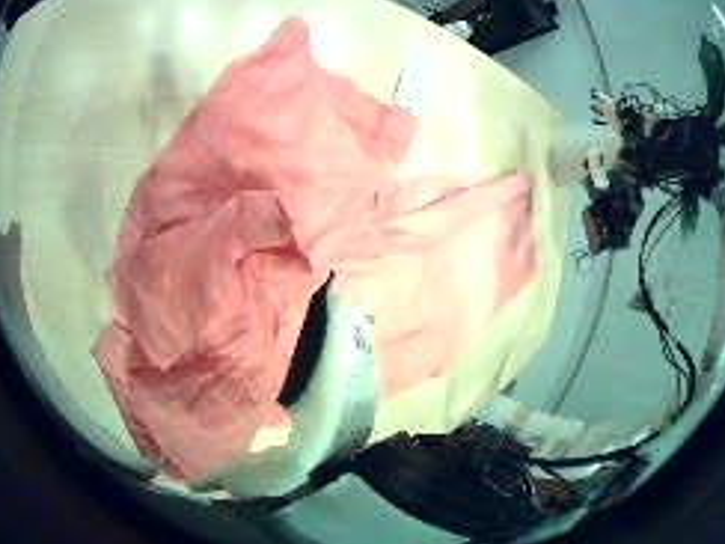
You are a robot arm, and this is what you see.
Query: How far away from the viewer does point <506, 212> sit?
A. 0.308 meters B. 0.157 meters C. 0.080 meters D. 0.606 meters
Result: A
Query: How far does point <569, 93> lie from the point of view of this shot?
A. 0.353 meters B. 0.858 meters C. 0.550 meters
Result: C
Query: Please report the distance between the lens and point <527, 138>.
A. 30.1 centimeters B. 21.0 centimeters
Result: A
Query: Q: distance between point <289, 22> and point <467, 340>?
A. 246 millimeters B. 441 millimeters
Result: B
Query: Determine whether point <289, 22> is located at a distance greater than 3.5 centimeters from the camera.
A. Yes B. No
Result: A
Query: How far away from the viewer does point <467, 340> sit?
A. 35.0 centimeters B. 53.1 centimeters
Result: A
